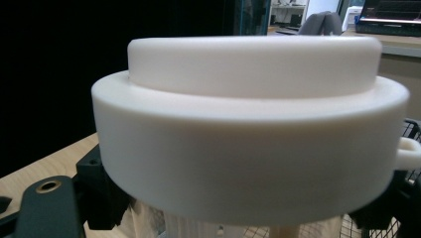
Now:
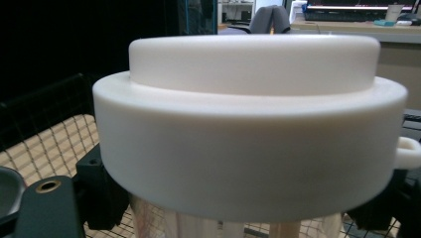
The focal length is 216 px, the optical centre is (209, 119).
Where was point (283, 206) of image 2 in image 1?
moved
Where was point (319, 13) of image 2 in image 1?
[372, 25]
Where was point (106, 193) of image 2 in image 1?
on the gripper
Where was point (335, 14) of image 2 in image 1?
[389, 27]
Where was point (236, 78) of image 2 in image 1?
moved
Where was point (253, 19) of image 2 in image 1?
[303, 25]
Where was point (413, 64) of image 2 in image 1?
out of view
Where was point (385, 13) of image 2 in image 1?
out of view
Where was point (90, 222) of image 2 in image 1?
on the gripper
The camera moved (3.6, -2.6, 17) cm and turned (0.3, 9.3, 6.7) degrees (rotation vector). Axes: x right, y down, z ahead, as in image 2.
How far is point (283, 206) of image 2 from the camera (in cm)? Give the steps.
Match in image 1: it moved, so can't triangulate
Estimated depth ≈ 5.5 cm
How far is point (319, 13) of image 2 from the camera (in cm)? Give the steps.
Match in image 1: (372, 25)
Lens distortion: small
Corrected for the turn = (372, 25) rotated by (-0.3, -9.3, -6.7) degrees = (312, 20)
Shift in x = 312 − 319 = -7 px, too small to triangulate
Estimated depth ≈ 139.4 cm
